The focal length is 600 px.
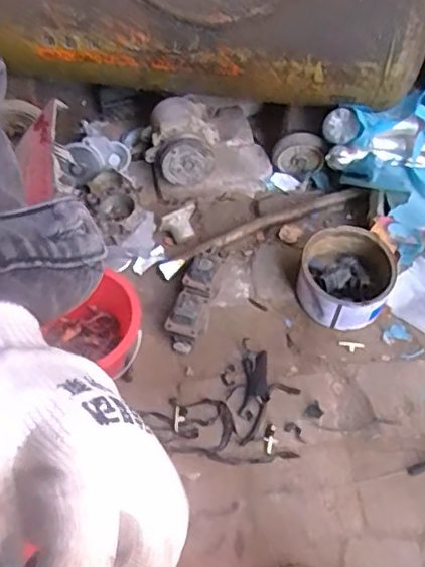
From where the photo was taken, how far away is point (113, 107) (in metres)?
1.241

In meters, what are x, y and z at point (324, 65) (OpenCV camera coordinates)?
(0.193, -0.373, 0.990)

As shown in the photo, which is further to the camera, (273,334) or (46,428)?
(273,334)

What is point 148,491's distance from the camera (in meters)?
0.236

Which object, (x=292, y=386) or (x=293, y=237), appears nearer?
(x=292, y=386)

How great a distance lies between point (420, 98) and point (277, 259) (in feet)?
1.502

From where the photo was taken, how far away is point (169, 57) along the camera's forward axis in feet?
3.213

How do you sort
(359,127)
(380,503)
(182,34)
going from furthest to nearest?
1. (359,127)
2. (182,34)
3. (380,503)

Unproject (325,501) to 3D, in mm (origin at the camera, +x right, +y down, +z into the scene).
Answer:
(158, 300, 860)

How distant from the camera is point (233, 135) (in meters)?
1.227

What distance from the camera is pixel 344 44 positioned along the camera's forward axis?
95.5 cm

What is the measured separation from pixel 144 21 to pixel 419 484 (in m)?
0.817

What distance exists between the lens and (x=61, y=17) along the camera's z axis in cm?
94.5

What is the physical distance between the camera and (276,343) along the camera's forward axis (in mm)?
996

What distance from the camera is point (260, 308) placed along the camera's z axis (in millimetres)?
1024

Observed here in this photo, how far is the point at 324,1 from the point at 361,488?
0.738 m

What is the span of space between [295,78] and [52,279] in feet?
2.661

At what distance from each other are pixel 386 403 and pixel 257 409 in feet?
0.661

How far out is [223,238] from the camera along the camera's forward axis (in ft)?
3.451

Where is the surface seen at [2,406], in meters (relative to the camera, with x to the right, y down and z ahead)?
(-0.076, 0.044, 0.222)

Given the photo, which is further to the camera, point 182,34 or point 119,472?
point 182,34

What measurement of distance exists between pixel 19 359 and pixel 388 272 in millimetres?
829

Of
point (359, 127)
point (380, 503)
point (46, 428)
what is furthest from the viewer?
point (359, 127)
